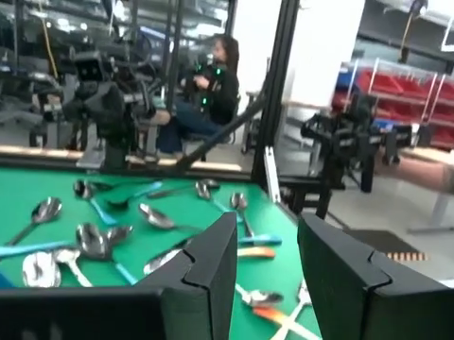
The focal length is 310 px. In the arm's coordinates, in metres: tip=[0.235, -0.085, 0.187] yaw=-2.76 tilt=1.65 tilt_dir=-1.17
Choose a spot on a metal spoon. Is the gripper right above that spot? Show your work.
Metal spoon: pixel (42, 277)
Where the gripper would land: below the image
Gap right in the image: about -0.201 m
Gap up in the image: about 0.195 m
Image right, in the arm's axes = (cos(yaw), sin(yaw)) = (cos(-2.76), sin(-2.76)) = (-0.928, -0.372)
Image up, in the arm's axes = (-sin(yaw), cos(yaw)) = (0.372, -0.928)
Move = gap right * image right + gap up * image up = -0.201 * (-0.928, -0.372) + 0.195 * (0.372, -0.928) = (0.259, -0.106) m
Target = tip + move = (0.235, -0.085) + (0.259, -0.106) = (0.494, -0.191) m
Length of the move = sqrt(0.259^2 + (-0.106)^2) = 0.280 m
Lined up (within 0.02 m)? 0.280 >= 0.02, so no
